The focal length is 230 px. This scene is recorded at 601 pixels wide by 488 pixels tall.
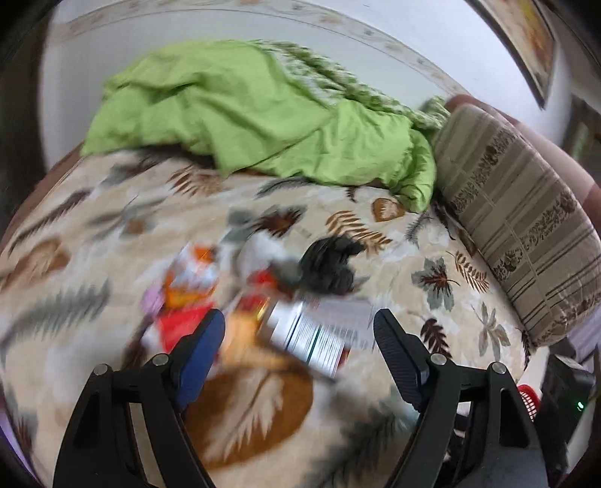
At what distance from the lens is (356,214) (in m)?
0.52

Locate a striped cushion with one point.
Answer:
(518, 233)

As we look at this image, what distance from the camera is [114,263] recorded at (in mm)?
245

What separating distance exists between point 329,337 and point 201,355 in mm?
155

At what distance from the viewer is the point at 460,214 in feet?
2.08

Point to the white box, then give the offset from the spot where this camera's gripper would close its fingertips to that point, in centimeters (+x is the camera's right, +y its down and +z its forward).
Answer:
(312,334), offset (1.2, 4.0, 6.4)

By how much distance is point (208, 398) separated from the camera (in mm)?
179

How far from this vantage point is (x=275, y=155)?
20.94 inches

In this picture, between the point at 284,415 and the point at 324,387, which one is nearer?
the point at 284,415

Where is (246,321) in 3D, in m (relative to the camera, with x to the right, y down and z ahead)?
(-0.047, 0.063, 0.193)

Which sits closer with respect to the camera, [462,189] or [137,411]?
[137,411]

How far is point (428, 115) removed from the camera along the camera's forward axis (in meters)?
0.73

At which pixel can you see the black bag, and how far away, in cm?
(331,267), 22.8 cm

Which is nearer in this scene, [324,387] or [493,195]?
[324,387]

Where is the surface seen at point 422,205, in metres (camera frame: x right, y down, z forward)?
(0.366, -0.132, 0.613)

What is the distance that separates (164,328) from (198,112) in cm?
42.8

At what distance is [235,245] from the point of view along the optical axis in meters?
0.34

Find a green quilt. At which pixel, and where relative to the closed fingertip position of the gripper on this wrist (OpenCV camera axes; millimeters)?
(263, 113), offset (-81, -345, 322)

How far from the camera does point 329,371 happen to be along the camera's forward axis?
19.6 cm

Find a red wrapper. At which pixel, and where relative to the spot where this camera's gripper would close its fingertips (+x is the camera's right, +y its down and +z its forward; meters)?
[180,323], offset (-0.125, 0.043, 0.082)

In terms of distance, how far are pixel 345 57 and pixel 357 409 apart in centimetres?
102.6

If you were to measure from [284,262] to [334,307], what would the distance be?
0.08 metres
